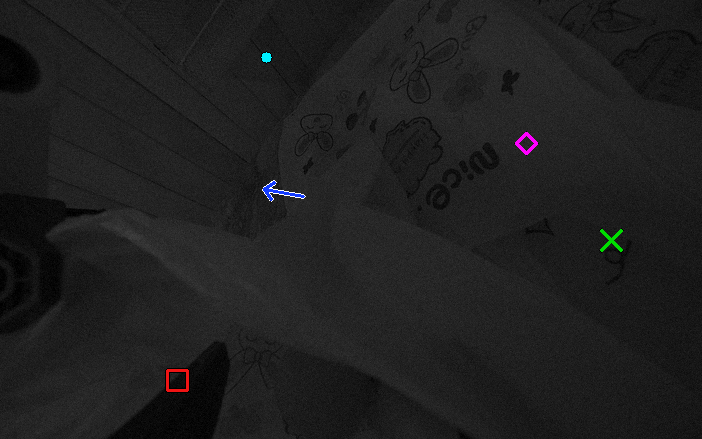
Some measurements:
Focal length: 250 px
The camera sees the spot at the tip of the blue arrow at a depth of 17 in.
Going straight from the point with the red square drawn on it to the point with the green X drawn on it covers 9 in.
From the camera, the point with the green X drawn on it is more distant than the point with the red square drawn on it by 3 in.
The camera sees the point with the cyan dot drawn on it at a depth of 19 in.
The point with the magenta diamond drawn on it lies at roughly 7 in from the camera.
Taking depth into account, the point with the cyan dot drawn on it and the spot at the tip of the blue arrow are 10 in apart.
